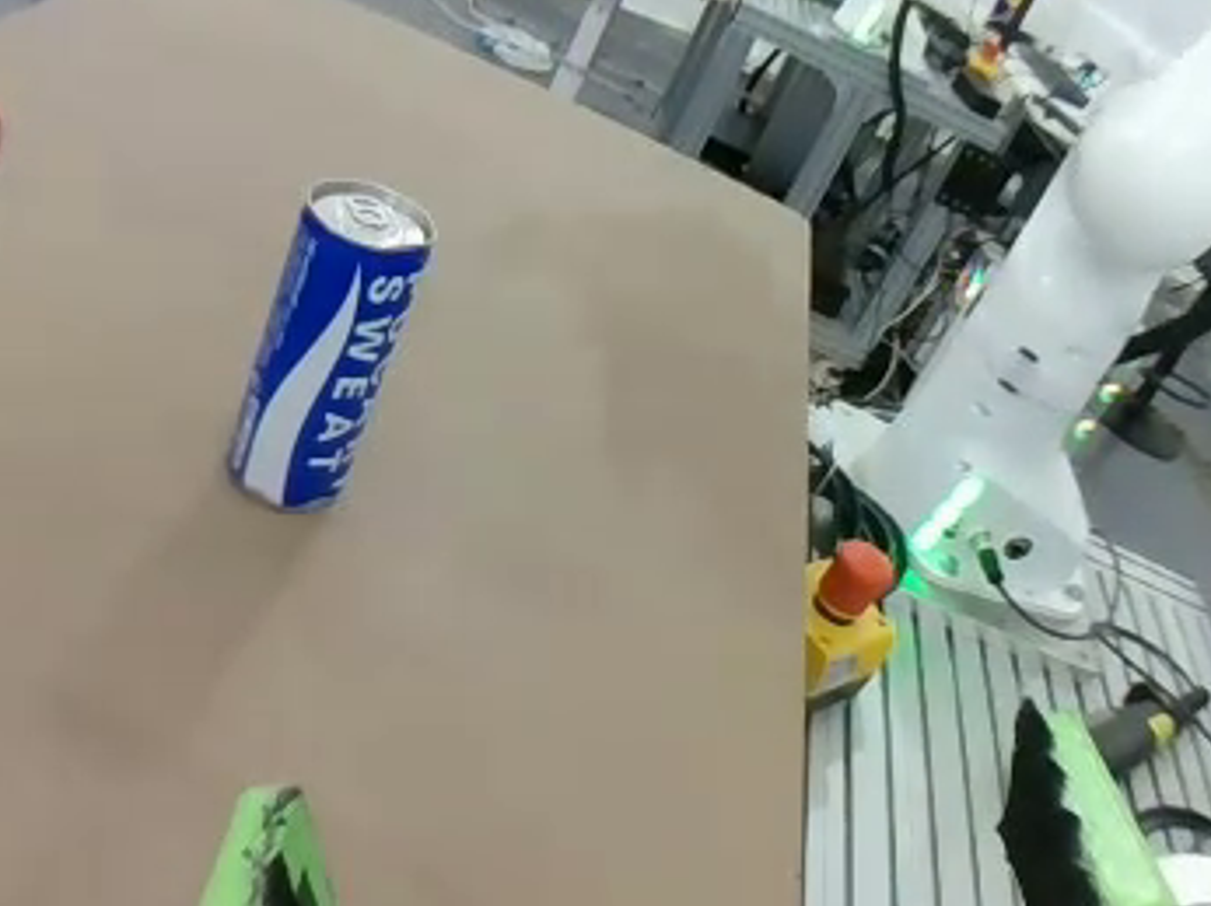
**Tell me the width of the can @ (327, 348) in the real world.
(a) 0.050m
(b) 0.027m**
(a) 0.050m

**I'd like the real length of the can @ (327, 348), please.
(a) 0.140m
(b) 0.089m**
(a) 0.140m

**What's the depth to the can @ (327, 348)?
(a) 0.117m
(b) 0.238m
(c) 0.057m
(d) 0.483m**
(d) 0.483m

